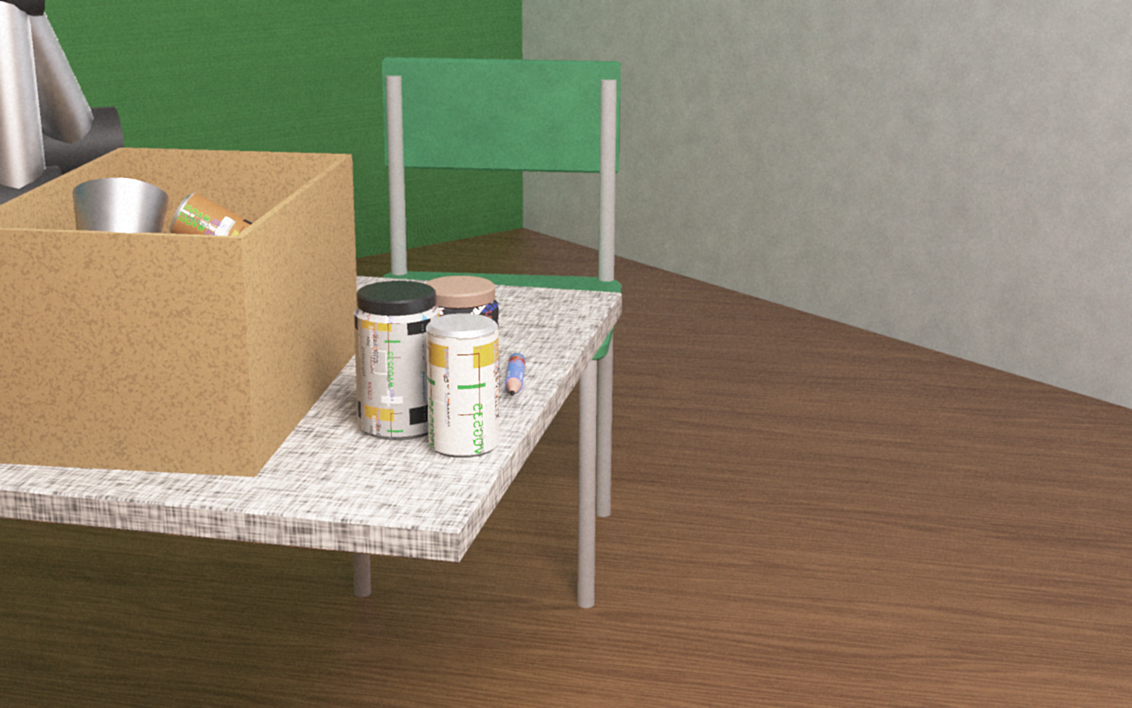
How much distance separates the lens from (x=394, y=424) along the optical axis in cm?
154.2

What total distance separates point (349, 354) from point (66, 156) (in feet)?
1.258

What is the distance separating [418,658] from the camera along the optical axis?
2.552 metres

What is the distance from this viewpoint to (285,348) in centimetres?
153.9

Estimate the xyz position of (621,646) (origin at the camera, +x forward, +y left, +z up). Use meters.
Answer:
(2.594, -0.088, -0.464)

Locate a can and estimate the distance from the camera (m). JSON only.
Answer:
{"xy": [462, 385], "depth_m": 1.484}

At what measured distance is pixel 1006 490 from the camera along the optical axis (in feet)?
10.539

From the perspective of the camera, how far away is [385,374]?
152.8 cm

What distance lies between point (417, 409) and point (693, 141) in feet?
10.398

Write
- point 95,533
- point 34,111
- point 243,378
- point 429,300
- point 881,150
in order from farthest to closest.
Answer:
point 881,150 > point 95,533 > point 34,111 > point 429,300 > point 243,378

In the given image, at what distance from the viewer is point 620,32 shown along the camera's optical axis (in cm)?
475.5

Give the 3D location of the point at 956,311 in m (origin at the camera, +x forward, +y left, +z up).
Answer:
(3.999, -0.957, 0.105)

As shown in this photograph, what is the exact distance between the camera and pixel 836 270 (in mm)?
4280

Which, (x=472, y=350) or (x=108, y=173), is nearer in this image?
(x=472, y=350)

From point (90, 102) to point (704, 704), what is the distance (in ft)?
8.605

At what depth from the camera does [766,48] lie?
170.12 inches

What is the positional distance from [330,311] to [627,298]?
9.341ft
